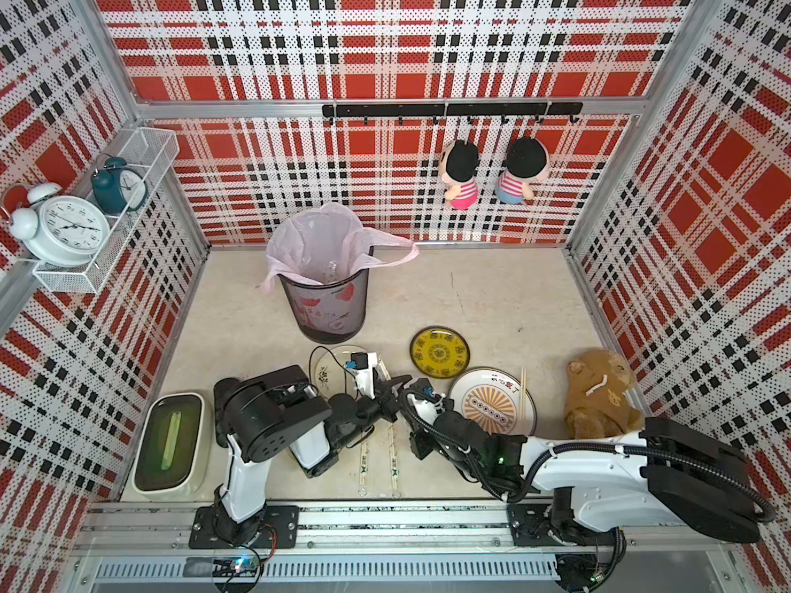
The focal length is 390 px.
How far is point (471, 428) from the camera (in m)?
0.607
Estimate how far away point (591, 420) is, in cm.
80.1
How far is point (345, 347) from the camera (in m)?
1.002
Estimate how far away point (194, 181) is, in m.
1.094
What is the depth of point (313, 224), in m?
0.943
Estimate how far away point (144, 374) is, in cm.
97.3
